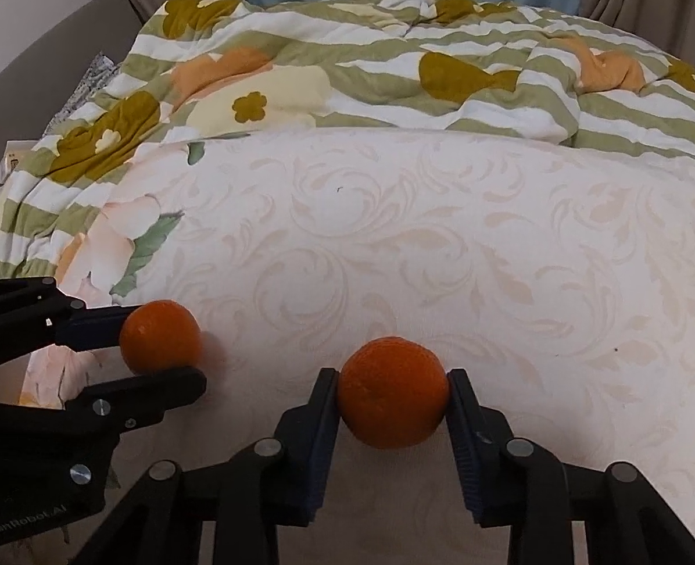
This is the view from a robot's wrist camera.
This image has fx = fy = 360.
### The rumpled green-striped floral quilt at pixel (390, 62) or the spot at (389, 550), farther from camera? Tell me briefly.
The rumpled green-striped floral quilt at pixel (390, 62) is more distant.

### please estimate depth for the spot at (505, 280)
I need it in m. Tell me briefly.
Around 0.15 metres.

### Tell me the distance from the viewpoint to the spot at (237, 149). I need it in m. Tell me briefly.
I'd estimate 0.24 metres.

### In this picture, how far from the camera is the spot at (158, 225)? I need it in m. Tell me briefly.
I'd estimate 0.22 metres.

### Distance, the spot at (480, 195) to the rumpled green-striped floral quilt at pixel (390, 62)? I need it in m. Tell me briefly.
approx 0.50 metres

